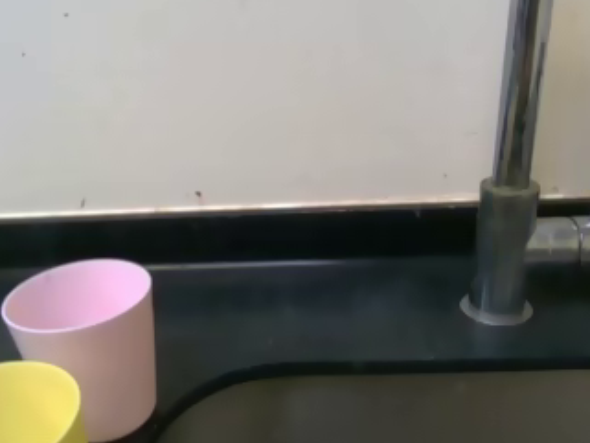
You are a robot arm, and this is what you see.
how about the spot at (164, 399), is it farther than 200 mm from the camera -> yep
Between the spot at (166, 193) and the spot at (164, 399), how far is it? Reply in plain English. -> It's about 204 mm.
the camera and the spot at (166, 193) more than 300 mm apart? -> yep
